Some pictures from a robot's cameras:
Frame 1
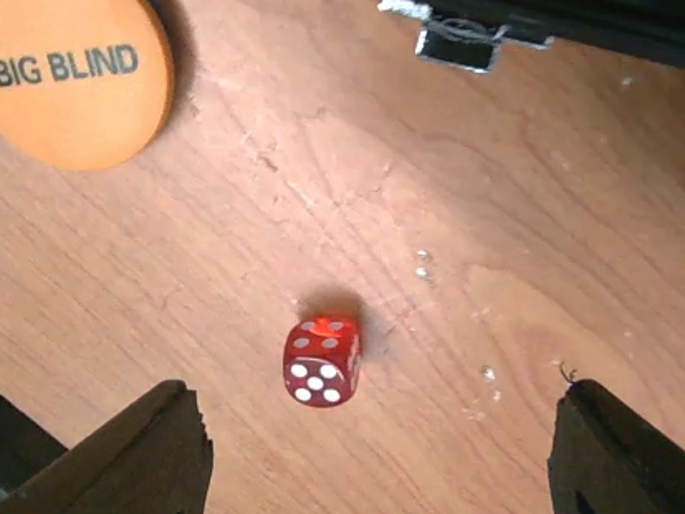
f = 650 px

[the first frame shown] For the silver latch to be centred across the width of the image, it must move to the left.
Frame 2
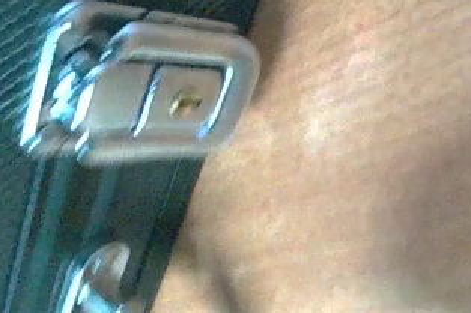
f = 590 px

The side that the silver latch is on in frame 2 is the left.
